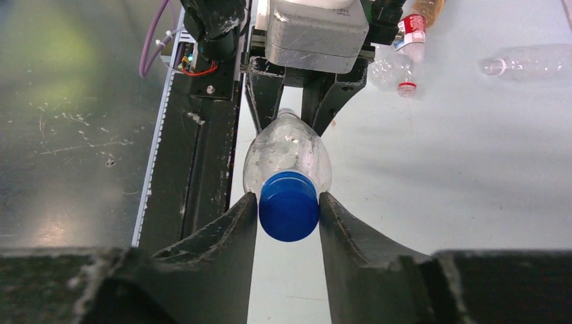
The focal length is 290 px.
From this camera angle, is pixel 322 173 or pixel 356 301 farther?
pixel 322 173

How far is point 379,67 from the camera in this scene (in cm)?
53.4

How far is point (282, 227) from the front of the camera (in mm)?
136

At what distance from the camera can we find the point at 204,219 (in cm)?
44.0

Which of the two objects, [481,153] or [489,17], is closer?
[481,153]

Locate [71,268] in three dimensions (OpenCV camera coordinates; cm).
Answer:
(-2.5, 1.2, 3.4)

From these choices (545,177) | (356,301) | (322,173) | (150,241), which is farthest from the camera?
(545,177)

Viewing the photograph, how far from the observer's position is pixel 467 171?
50.3 centimetres

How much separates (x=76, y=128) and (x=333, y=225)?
1.716 ft

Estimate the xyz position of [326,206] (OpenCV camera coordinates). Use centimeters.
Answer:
(1.6, 1.8, 12.0)

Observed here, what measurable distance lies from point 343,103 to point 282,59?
0.300 ft

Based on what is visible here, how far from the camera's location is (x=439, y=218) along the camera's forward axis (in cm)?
47.1

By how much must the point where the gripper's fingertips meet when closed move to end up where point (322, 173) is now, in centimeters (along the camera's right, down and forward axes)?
(2.3, -1.1, 4.0)

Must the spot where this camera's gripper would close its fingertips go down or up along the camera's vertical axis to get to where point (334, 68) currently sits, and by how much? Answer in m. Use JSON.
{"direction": "up", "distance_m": 0.061}

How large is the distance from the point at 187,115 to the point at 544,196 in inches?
24.94

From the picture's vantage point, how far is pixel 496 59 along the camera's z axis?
0.590m

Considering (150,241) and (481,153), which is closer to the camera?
(150,241)

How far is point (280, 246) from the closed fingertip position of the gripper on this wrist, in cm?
30.9

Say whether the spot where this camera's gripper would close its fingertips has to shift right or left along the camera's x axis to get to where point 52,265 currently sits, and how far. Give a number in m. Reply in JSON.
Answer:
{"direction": "left", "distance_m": 0.027}

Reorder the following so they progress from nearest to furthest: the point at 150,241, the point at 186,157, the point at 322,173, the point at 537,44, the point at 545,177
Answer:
the point at 322,173 < the point at 150,241 < the point at 186,157 < the point at 545,177 < the point at 537,44

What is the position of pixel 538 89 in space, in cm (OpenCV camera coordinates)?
(50.0, -14.6, 57.4)

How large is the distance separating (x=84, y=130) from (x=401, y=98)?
552 millimetres

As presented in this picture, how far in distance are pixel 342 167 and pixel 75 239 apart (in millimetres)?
418

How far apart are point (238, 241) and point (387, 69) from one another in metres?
0.519

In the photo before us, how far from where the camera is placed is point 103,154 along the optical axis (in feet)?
1.505

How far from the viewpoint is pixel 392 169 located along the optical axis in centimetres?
49.2

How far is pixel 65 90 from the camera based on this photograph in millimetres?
489
